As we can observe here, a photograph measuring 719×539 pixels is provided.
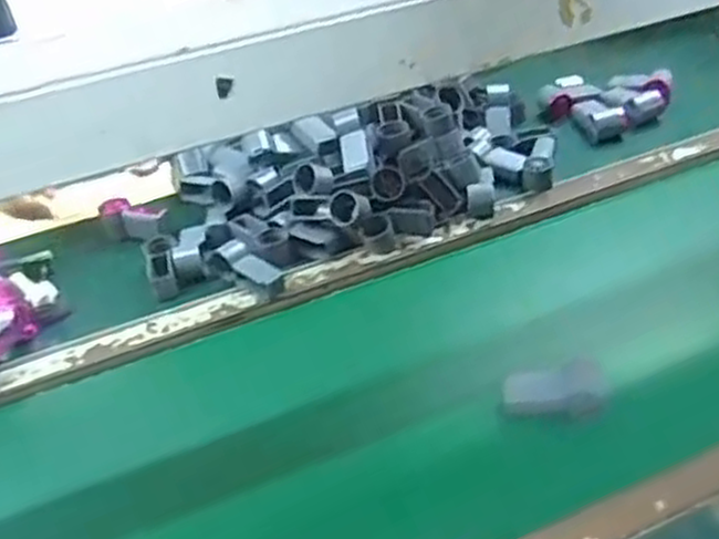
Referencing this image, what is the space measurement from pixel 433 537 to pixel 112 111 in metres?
0.65

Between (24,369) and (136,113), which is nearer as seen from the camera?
(136,113)

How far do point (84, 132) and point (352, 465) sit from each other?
60.9 centimetres

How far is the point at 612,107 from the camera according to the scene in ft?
3.98

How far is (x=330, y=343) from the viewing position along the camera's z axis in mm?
893

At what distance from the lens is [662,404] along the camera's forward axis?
2.551ft

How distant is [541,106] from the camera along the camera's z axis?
128.3cm

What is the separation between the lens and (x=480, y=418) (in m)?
0.87

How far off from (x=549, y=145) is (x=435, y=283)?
1.143 feet

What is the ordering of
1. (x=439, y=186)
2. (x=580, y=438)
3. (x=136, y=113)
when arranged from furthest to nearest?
1. (x=439, y=186)
2. (x=580, y=438)
3. (x=136, y=113)

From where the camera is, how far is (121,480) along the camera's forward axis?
0.83 m

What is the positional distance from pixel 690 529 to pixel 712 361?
19.0cm

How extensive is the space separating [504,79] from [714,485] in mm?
804

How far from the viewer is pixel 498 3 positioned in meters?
0.39

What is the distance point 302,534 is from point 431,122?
1.777 ft

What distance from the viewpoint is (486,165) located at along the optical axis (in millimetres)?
1091

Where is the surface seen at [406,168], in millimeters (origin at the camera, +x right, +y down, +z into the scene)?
(62, -126, 1047)

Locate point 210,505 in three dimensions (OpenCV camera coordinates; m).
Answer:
(-0.156, 0.250, 0.857)

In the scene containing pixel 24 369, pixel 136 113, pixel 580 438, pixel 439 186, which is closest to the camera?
pixel 136 113

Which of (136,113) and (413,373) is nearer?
(136,113)

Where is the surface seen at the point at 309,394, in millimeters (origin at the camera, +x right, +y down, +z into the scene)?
(-54, 137, 886)

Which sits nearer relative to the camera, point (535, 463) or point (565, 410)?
point (565, 410)

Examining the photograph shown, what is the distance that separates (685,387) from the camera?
0.76 meters
